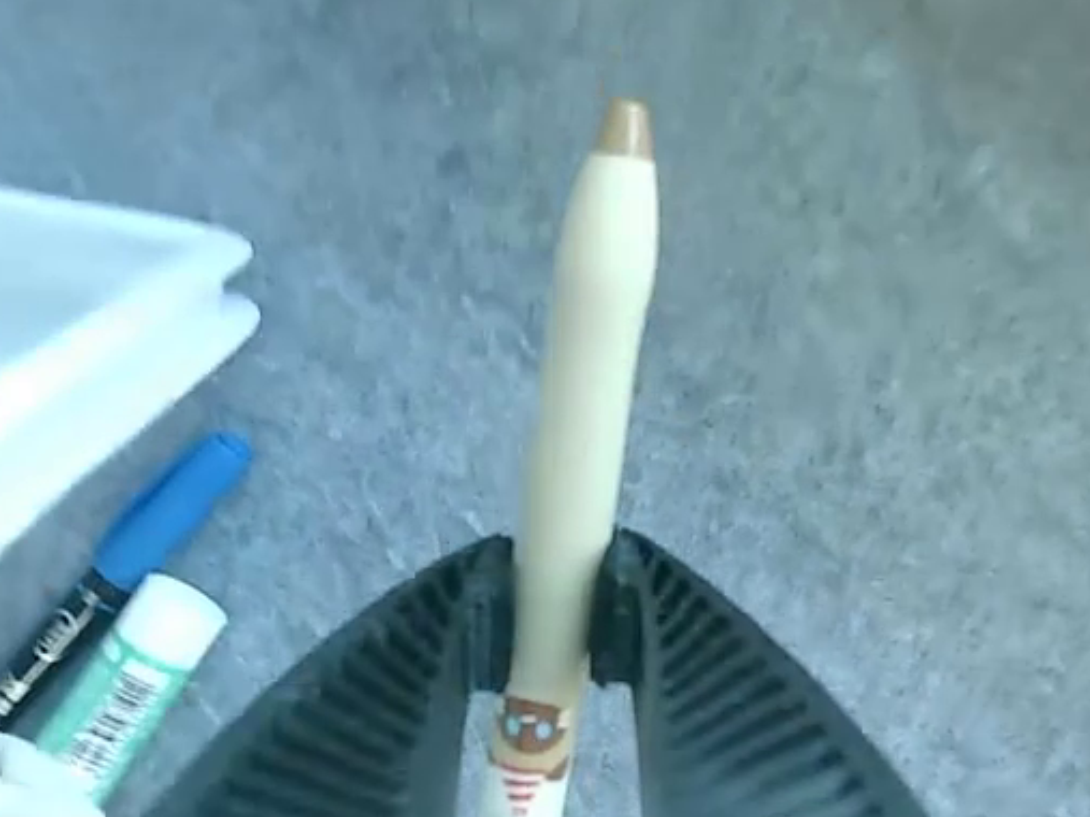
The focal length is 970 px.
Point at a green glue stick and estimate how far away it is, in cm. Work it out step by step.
Location: (153, 646)
Opposite edges: (92, 658), (166, 709)
Size in the image = √((166 − 92)² + (709 − 658)²) = 90 px
Real size ≈ 1.9 cm
Depth = focal length × real size ÷ size in the image = 970 × 1.9 ÷ 90 = 20.5 cm
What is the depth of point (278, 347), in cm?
23.7
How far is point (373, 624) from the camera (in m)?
0.107
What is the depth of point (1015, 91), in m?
0.261
